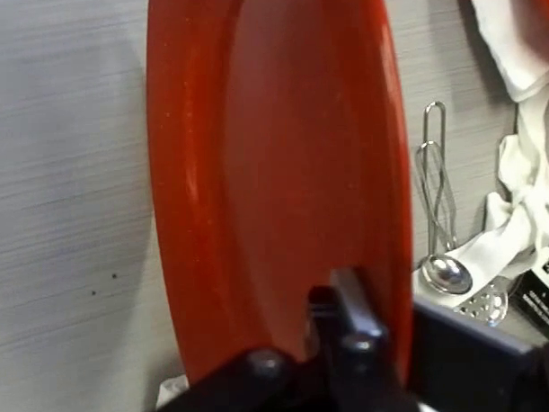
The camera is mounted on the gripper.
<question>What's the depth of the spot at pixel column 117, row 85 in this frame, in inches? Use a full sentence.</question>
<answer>Looking through the camera, the spot at pixel column 117, row 85 is about 13.8 in away.</answer>
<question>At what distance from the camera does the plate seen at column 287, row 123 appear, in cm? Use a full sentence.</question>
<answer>The plate seen at column 287, row 123 has a depth from the camera of 20.7 cm.</answer>
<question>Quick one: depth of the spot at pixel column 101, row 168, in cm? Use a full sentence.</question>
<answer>The range from the camera to the spot at pixel column 101, row 168 is 35.5 cm.</answer>
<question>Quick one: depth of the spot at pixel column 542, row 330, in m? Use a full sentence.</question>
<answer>The range from the camera to the spot at pixel column 542, row 330 is 0.528 m.</answer>
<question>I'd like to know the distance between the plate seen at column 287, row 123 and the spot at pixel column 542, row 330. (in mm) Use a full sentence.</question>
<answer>Between the plate seen at column 287, row 123 and the spot at pixel column 542, row 330, the distance is 402 mm.</answer>
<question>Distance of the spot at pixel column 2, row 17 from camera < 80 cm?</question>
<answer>yes</answer>
